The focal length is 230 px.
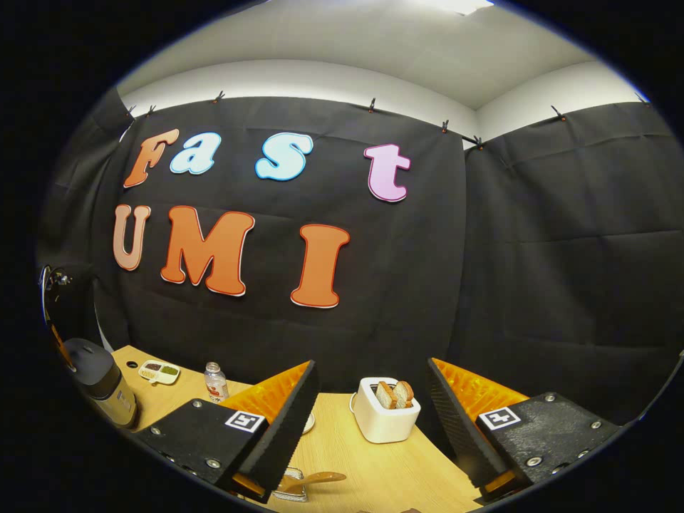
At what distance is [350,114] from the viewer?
83.7 centimetres

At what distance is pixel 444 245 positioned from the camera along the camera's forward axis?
83.0 cm

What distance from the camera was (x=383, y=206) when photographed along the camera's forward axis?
0.803 meters

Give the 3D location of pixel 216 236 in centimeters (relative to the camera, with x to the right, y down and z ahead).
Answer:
(-42.4, -7.8, 68.8)

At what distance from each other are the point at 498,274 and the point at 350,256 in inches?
20.97

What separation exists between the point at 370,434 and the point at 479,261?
773mm

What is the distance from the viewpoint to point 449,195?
0.892 metres

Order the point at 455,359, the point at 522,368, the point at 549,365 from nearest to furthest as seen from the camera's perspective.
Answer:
the point at 549,365
the point at 522,368
the point at 455,359

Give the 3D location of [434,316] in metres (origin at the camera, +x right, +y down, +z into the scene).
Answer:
(0.345, 0.258, 0.782)

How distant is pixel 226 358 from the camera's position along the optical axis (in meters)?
0.678

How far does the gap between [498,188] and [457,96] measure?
8.555ft

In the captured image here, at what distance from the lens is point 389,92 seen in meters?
1.942

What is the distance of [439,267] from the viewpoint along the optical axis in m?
0.811

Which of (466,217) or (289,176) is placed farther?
(466,217)

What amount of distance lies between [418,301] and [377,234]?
0.313 metres

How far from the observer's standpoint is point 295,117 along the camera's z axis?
0.762m

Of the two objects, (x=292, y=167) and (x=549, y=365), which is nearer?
(x=549, y=365)

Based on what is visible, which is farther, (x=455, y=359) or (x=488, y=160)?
(x=488, y=160)

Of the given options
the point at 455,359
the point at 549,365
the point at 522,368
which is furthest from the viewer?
the point at 455,359

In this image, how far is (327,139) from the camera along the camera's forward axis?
0.798 metres

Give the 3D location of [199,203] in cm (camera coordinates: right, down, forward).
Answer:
(-51.0, -21.1, 67.4)

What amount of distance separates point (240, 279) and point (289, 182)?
1.324 ft

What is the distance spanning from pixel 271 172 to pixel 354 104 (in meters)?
0.558
